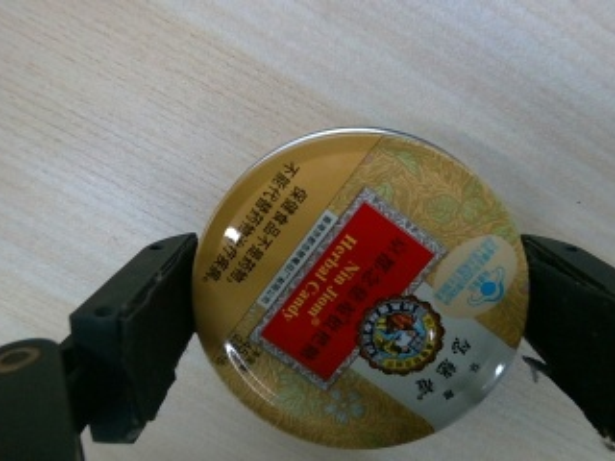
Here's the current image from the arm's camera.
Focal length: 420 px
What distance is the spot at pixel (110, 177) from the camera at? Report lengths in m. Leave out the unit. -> 0.108
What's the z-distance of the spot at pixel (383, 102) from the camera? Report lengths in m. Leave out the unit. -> 0.100
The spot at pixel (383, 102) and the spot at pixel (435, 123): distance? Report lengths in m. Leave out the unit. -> 0.014
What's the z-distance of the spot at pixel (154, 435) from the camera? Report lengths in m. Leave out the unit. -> 0.123
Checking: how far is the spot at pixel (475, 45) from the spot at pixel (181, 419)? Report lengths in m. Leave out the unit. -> 0.126
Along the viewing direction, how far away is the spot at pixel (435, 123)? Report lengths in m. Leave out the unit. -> 0.100
